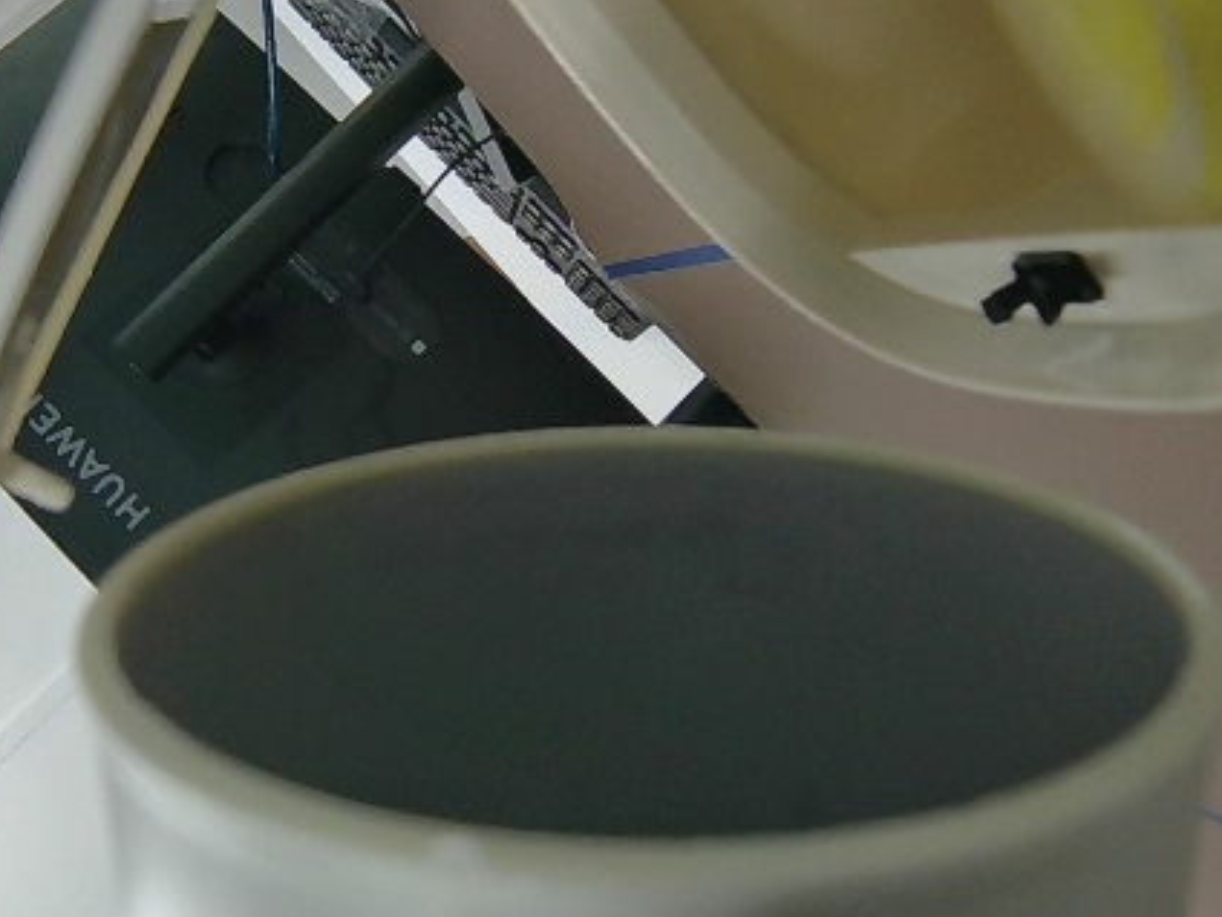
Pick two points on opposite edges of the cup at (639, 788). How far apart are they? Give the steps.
Real size ≈ 8.2 cm
Edge pixels: (110, 788), (1200, 788)
Apparent size = 1200 - 110 = 1090 px
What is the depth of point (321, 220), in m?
0.782
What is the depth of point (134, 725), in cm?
9.1
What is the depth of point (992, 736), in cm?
13.4
